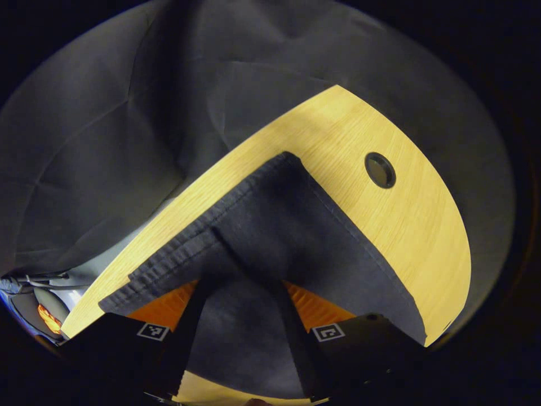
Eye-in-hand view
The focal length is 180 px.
point (x=267, y=241) depth value (centimetres) = 15
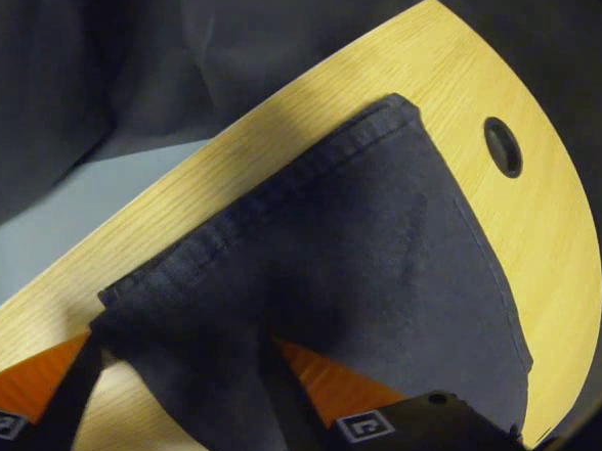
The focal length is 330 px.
point (x=72, y=412) depth value (centimetres) = 8
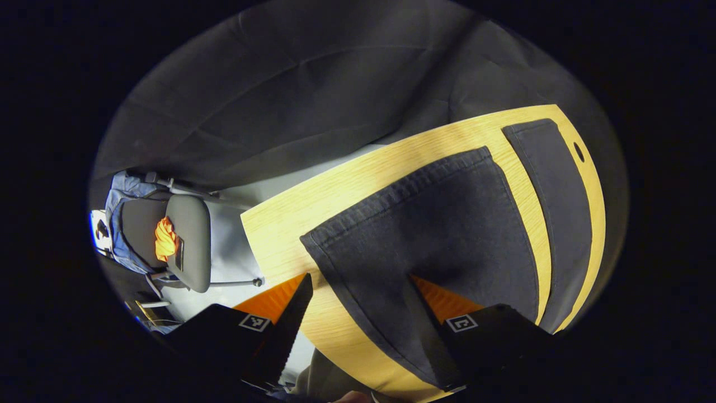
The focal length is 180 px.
point (x=230, y=248) depth value (centimetres) = 108
